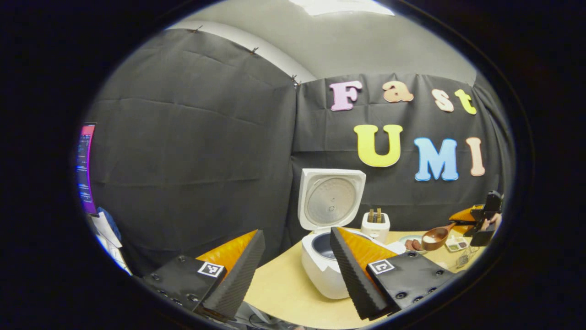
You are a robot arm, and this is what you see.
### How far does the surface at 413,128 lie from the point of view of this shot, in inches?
28.5 in.

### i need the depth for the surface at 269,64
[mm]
1079 mm.

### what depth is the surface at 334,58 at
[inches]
84.6 in.

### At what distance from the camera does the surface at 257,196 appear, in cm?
96.6 cm.

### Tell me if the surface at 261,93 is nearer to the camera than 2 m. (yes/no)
Yes.

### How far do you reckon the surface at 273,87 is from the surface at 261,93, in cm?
20.2 cm.

